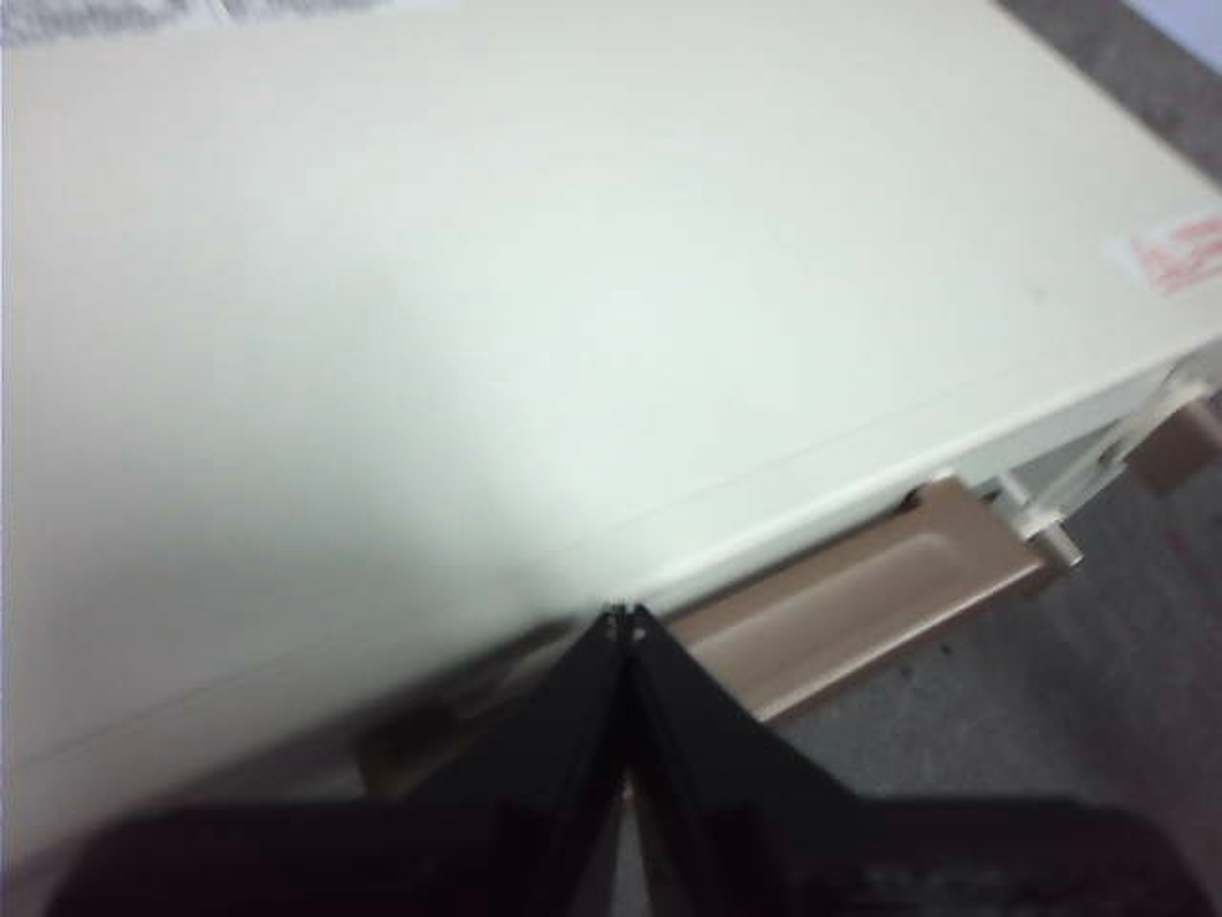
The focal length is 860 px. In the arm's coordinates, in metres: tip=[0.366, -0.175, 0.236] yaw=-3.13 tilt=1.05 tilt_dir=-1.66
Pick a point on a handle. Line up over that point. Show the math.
Handle: at (860, 602)
Going straight down, the gripper lands at: (610, 725)
Error right in the picture ≈ 0.049 m
Error up in the picture ≈ 0.029 m
Picture right, in the arm's axes = (cos(yaw), sin(yaw)) = (cos(-3.13), sin(-3.13)) = (-1.000, -0.012)
Picture up, in the arm's axes = (-sin(yaw), cos(yaw)) = (0.012, -1.000)
Move = error right × picture right + error up × picture up = 0.049 × (-1.000, -0.012) + 0.029 × (0.012, -1.000) = (-0.049, -0.030) m
Target = tip + move = (0.366, -0.175) + (-0.049, -0.030) = (0.317, -0.205) m
Distance to move = √((-0.049)² + (-0.030)²) = 0.057 m
Lined up to begin with (within 0.02 m)? 0.057 ≥ 0.02, so no
